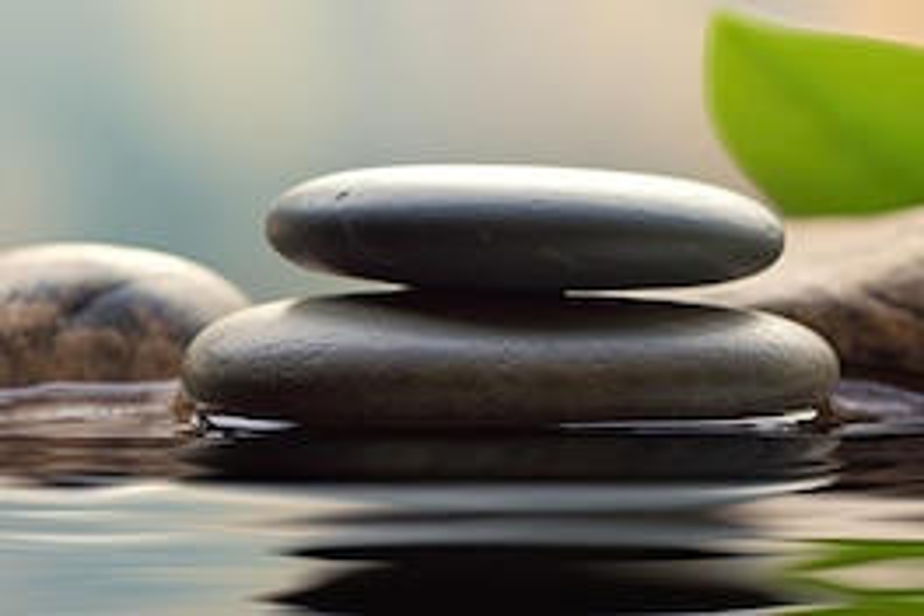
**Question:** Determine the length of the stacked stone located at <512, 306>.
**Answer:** 12.6 cm

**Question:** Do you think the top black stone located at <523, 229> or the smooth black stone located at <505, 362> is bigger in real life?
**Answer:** the smooth black stone

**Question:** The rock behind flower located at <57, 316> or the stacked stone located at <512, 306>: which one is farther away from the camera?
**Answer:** the rock behind flower

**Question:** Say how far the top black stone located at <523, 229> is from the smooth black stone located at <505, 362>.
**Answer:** 4.2 cm

